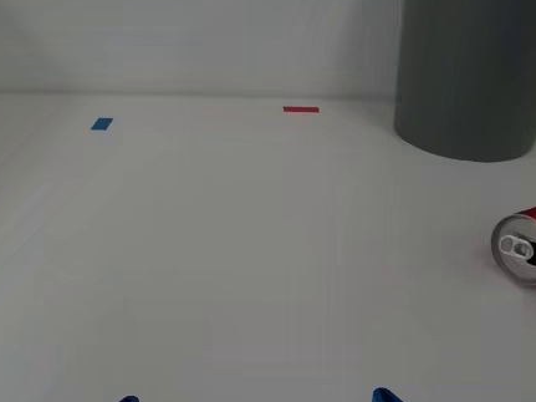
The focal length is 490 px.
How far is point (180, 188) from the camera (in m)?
0.46
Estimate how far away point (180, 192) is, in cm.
45.4
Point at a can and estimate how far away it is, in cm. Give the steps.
Pixel: (529, 247)
Edge pixels: (526, 210), (526, 285)
Apparent size = 285 - 210 = 75 px
True size ≈ 5.5 cm
Distance from the camera = focal length * true size / apparent size = 490 * 5.5 / 75 = 35.9 cm
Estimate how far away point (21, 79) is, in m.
0.65
